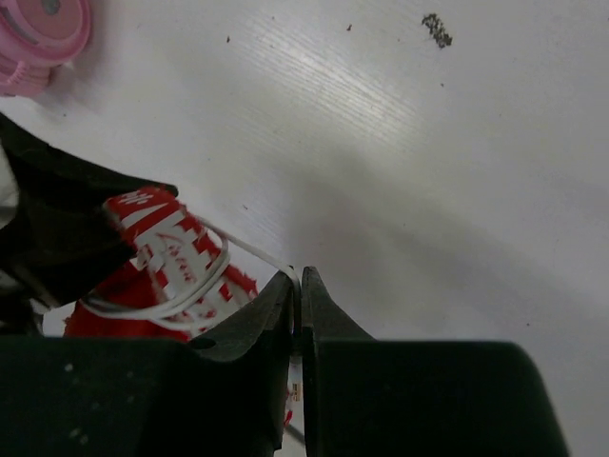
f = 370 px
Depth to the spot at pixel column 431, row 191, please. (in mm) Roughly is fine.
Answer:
about 303 mm
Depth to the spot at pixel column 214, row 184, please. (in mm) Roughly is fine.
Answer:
about 367 mm
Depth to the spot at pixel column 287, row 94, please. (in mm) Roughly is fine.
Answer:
about 325 mm
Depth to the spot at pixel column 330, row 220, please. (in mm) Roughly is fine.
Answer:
about 336 mm
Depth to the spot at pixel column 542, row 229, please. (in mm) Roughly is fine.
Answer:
about 282 mm
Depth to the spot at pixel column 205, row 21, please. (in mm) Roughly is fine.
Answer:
about 336 mm
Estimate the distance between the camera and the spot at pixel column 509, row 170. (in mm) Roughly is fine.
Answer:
about 282 mm
